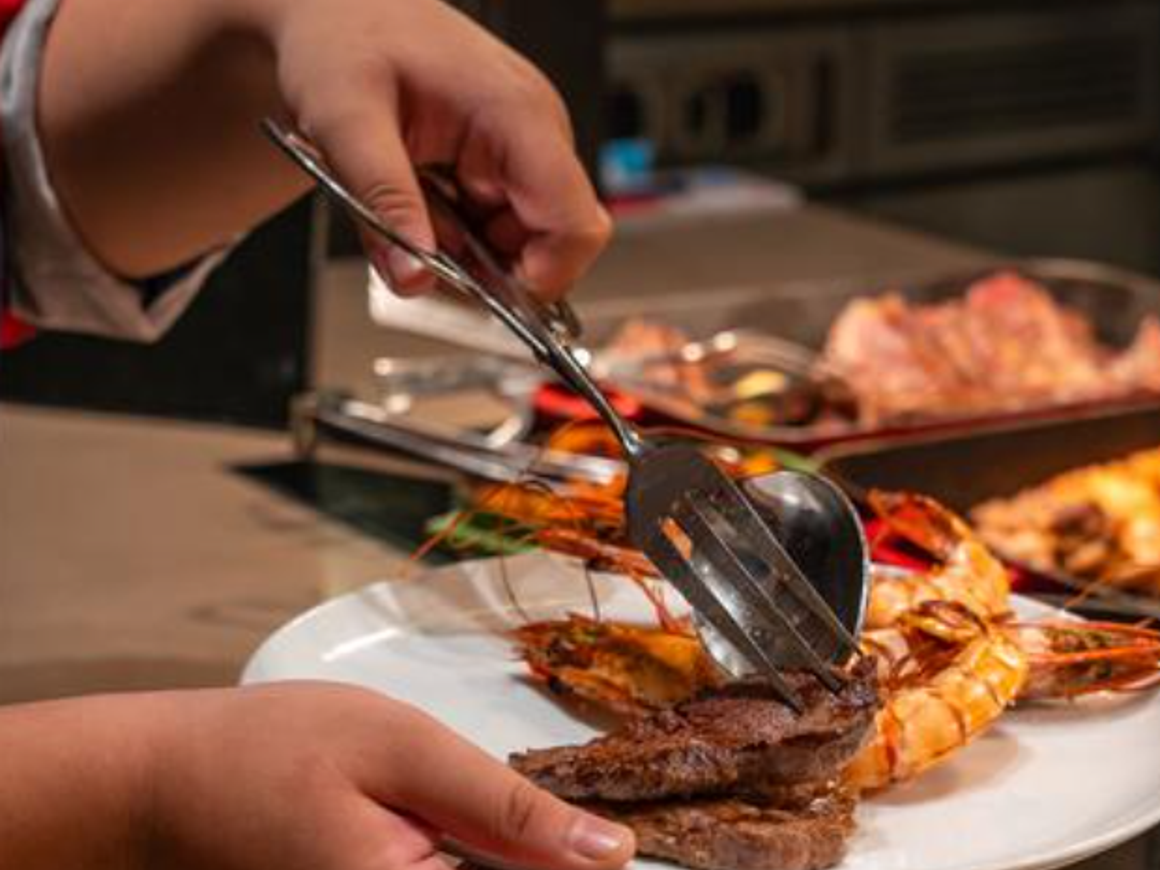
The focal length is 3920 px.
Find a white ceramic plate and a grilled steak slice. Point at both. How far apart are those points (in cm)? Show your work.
White ceramic plate: pixel (900, 831), depth ≈ 105.7 cm
Grilled steak slice: pixel (717, 743), depth ≈ 102.5 cm
Difference in the image plane ≈ 5.4 cm
Depth difference = 105.7 − 102.5 = 3.2 cm
Total distance = √(difference in the image plane² + depth difference²) = √(5.4² + 3.2²) = 6.3 cm
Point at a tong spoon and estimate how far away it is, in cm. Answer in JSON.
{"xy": [661, 478], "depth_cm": 108.3}
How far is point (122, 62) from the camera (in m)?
1.35
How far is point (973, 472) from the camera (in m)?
1.50
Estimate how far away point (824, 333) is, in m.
1.76
